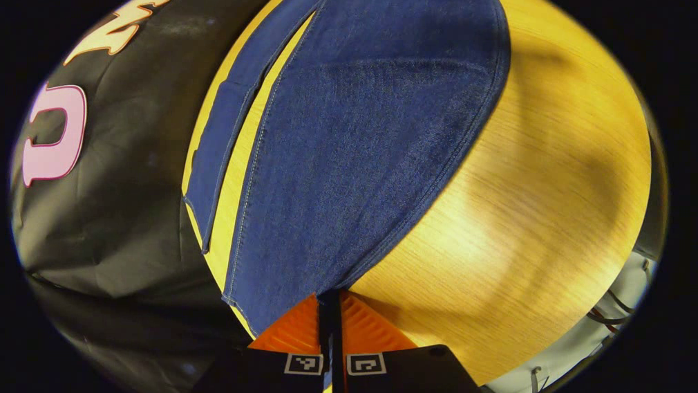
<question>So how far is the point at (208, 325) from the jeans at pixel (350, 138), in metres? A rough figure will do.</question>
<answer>It comes to 0.68 m.</answer>
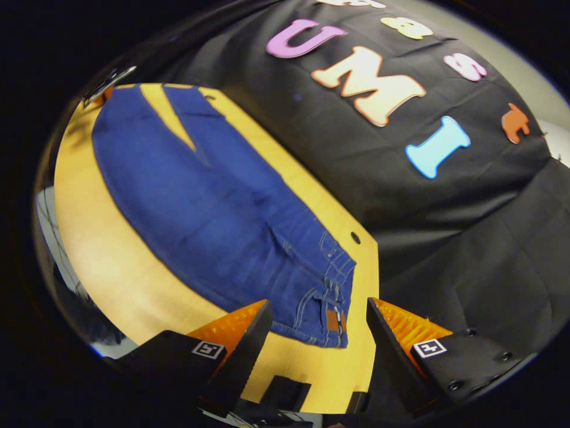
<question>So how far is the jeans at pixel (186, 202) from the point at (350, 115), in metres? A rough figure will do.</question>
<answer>It comes to 0.55 m.</answer>
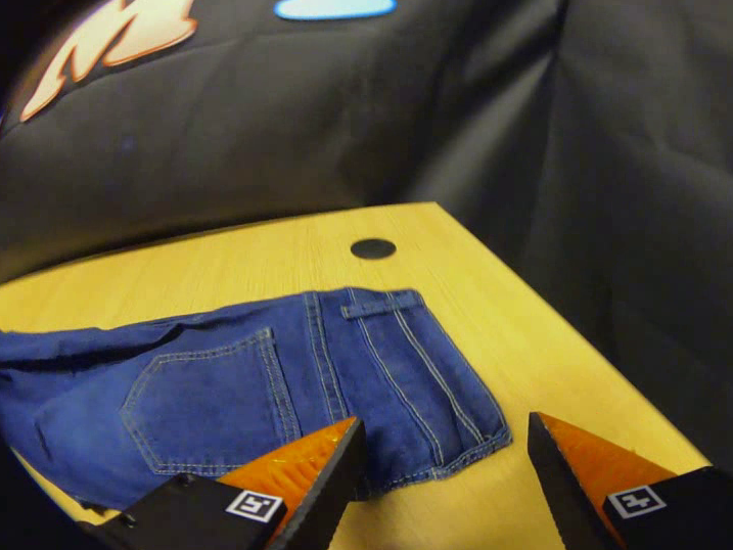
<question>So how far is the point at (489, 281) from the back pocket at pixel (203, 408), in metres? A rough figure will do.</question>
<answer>It comes to 0.28 m.</answer>
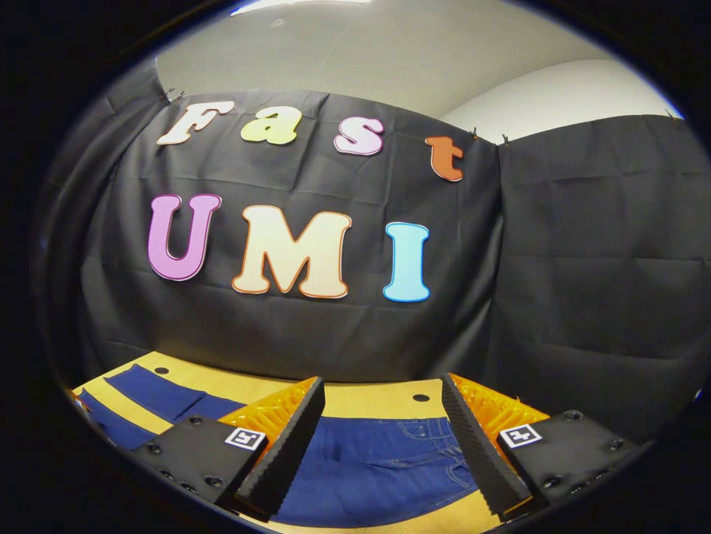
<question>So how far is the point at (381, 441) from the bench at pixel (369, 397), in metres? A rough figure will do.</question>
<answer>It comes to 0.23 m.</answer>
